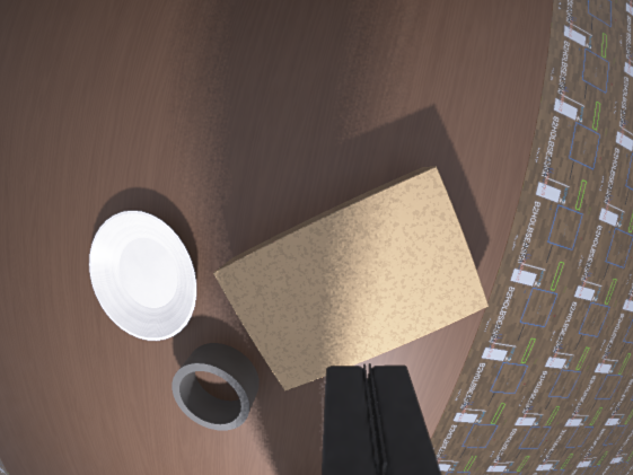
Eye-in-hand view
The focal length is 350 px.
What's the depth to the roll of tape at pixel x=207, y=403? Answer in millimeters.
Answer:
384mm
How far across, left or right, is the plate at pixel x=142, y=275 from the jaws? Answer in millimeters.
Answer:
left: 239mm
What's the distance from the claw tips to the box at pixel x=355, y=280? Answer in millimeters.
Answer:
186mm
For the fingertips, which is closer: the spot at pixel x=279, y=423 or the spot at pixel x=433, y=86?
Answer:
the spot at pixel x=433, y=86
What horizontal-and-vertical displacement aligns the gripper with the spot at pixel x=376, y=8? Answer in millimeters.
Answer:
right: 29mm, up: 241mm
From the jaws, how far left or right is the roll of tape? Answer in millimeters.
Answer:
left: 177mm
